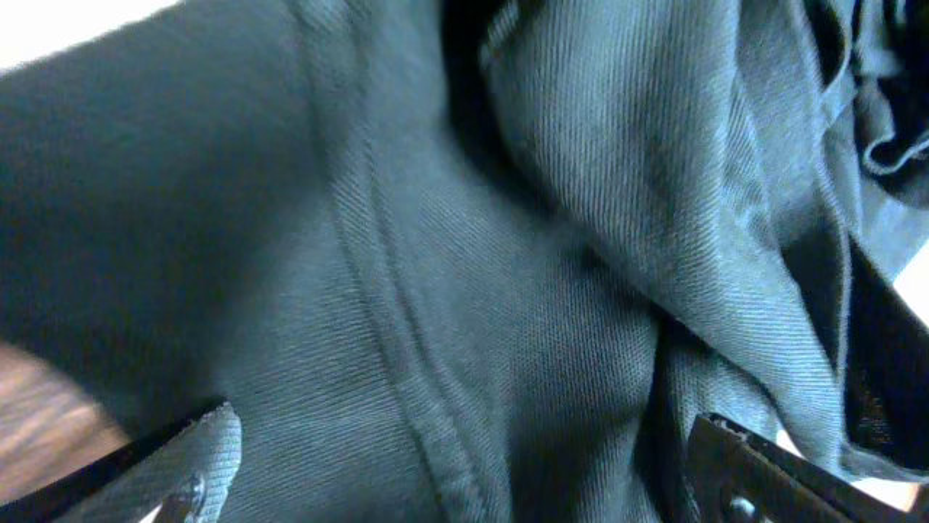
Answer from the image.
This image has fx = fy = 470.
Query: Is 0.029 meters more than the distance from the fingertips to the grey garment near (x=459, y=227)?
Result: no
